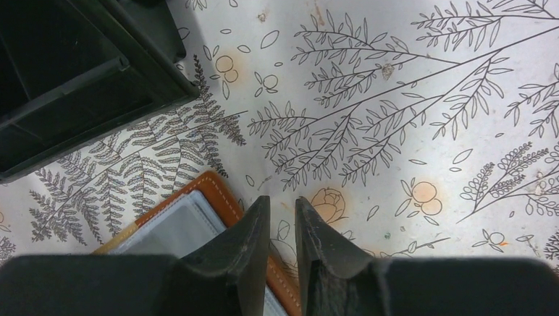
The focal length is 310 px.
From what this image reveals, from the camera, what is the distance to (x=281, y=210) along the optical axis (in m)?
0.155

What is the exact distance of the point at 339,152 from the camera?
0.144m

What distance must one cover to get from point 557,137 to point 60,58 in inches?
9.31

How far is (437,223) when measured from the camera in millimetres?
139

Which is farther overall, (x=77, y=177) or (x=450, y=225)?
(x=77, y=177)

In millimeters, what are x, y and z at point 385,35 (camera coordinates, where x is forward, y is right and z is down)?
(133, 45, -52)

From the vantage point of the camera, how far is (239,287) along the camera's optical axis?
0.061 metres

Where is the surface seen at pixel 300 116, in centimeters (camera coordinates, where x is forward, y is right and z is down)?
(14.6, 1.0, -1.9)

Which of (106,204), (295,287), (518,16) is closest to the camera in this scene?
(518,16)

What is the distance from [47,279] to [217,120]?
128 millimetres

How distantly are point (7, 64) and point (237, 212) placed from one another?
0.149 m

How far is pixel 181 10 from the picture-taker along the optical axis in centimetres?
15.2

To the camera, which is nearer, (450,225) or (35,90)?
(450,225)

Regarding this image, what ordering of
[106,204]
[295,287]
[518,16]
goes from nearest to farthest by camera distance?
[518,16], [295,287], [106,204]

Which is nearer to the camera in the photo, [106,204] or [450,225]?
[450,225]

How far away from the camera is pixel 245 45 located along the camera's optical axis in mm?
147

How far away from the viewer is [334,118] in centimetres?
14.3

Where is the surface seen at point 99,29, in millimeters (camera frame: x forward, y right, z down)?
(98, -56, -40)

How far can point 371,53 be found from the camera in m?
0.135

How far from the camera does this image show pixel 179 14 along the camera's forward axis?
15.2cm

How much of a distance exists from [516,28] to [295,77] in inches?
3.52

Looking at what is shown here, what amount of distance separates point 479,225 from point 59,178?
225 mm

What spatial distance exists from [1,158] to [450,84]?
0.665 ft
